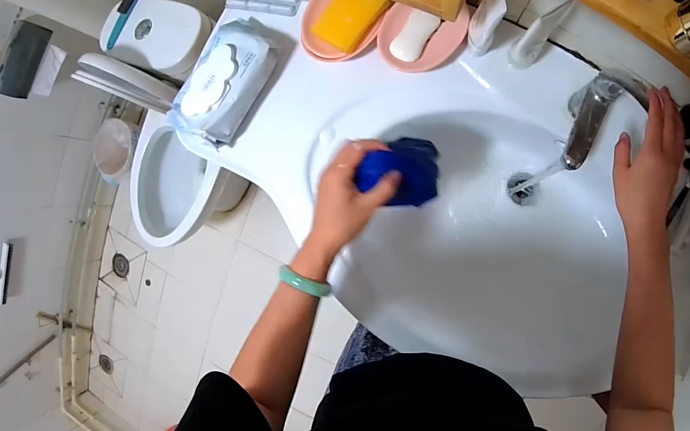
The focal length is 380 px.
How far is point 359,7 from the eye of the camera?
490 millimetres

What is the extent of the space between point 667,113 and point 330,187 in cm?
39.3

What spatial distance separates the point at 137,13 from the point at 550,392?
3.984 feet

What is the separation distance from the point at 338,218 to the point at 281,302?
11.0 cm

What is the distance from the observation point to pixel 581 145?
1.346ft

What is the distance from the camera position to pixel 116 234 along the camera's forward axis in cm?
170.6

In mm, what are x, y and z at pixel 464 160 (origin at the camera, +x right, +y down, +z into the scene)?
(214, -103, 663)

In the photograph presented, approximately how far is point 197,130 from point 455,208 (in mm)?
450

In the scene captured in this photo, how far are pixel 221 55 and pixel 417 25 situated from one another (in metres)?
0.29

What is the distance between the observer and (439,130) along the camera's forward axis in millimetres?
674

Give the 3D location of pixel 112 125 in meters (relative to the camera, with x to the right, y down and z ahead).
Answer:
(-1.004, -0.396, 1.380)

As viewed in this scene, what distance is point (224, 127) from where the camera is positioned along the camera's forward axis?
21.18 inches

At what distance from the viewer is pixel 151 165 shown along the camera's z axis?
125.0 cm

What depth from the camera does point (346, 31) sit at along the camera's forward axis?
49.3 centimetres

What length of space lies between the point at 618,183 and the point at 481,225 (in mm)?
303

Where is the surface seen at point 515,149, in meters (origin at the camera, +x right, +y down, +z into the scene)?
(0.311, -0.126, 0.643)

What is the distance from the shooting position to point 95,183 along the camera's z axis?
1.45 m

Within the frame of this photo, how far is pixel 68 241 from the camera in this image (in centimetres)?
139.9
